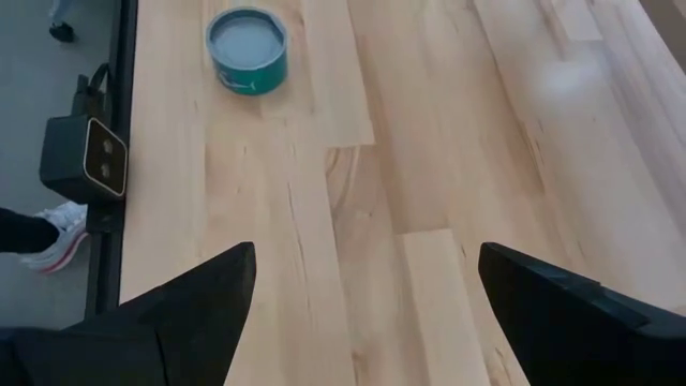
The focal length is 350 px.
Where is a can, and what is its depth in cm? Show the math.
Location: (246, 50)
Edge pixels: (209, 51), (286, 51)
Size in pixels = 286 - 209 = 77 px
Actual size ≈ 6.0 cm
Depth = focal length · actual size / size in pixels = 350 · 6.0 / 77 = 27.3 cm
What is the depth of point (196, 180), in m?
0.266
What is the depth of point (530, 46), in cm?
35.1
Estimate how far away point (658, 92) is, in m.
0.347
